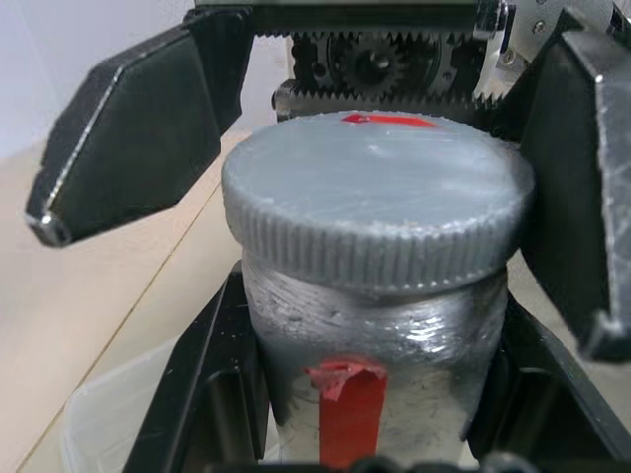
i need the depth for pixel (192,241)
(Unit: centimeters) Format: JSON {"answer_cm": 38.5}
